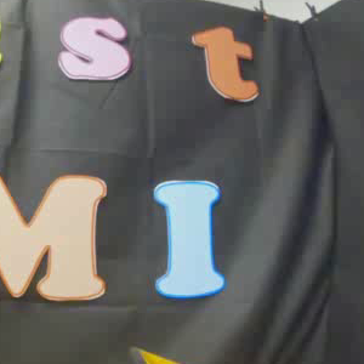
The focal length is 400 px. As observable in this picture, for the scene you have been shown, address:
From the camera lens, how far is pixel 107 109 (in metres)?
0.903

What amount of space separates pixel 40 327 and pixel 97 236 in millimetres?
254

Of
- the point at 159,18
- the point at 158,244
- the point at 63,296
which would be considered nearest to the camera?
the point at 63,296

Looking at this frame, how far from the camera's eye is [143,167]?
89.8 cm

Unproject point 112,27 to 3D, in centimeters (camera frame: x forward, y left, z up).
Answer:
(97.4, 15.5, 46.9)

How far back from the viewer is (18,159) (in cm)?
80.3

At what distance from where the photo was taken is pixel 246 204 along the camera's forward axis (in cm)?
97.5

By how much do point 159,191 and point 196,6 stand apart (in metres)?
0.666

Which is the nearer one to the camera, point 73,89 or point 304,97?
point 73,89

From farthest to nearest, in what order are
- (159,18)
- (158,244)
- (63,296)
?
(159,18), (158,244), (63,296)

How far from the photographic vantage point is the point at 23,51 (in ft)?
2.869

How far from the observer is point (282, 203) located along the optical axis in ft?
3.193

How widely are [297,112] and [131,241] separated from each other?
618 millimetres

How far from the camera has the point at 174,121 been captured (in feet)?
3.132

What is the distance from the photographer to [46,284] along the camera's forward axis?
2.481ft

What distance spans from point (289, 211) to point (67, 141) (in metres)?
0.563

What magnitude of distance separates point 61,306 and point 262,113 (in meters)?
0.749

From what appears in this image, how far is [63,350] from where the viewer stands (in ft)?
2.420

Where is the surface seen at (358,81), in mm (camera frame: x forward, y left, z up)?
(1016, -522, 312)

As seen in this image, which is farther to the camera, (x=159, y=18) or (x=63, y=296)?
(x=159, y=18)

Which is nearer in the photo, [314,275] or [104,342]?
[104,342]

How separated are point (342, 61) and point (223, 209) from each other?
0.629m

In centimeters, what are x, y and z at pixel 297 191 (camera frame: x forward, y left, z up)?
(98.5, -29.9, -2.2)
